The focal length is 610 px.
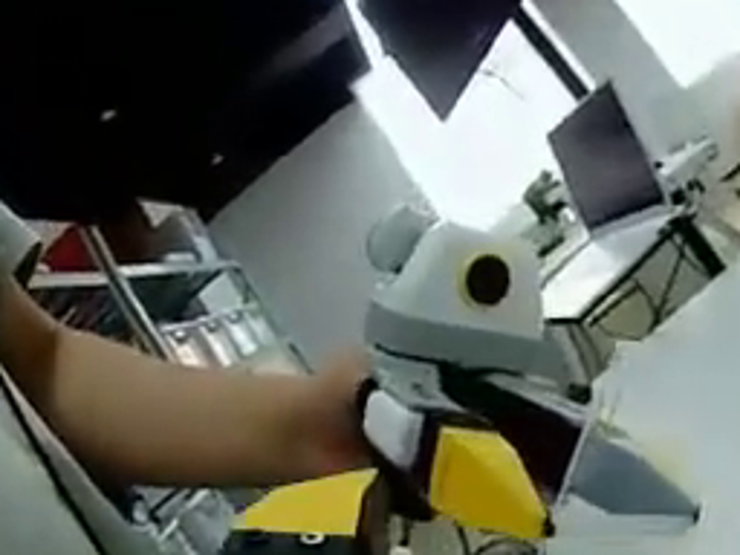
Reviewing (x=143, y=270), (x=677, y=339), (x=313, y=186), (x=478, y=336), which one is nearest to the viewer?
(x=478, y=336)

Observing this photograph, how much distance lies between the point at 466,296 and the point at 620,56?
15.670 feet

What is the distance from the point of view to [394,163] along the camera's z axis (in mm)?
4444

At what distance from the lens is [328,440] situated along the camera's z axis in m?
0.31

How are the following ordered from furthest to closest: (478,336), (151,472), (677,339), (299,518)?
(677,339) → (151,472) → (478,336) → (299,518)

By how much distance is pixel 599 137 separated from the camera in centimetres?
98.6

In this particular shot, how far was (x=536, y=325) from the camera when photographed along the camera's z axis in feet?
0.91

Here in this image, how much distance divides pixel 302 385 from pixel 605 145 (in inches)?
32.91

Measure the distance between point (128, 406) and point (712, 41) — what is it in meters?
5.06

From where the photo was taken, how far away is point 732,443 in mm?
448

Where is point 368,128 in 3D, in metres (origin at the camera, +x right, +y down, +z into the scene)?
(-0.037, -1.089, 4.478)

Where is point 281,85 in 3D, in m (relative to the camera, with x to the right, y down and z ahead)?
(-0.691, -1.322, 4.217)

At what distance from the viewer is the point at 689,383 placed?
609mm

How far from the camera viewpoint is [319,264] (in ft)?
15.26

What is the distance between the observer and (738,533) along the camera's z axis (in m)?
0.35

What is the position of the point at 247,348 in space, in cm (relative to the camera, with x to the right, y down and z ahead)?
(-69.8, 38.9, 333.4)

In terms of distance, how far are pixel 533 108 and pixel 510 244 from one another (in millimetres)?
4193

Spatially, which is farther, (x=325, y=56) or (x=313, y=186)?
(x=313, y=186)

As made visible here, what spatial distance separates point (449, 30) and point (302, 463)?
2.953ft

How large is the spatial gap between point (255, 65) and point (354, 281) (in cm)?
171.2

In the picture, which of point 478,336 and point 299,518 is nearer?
point 299,518

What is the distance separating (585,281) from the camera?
3.168ft

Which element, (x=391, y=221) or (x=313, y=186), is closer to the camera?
(x=391, y=221)
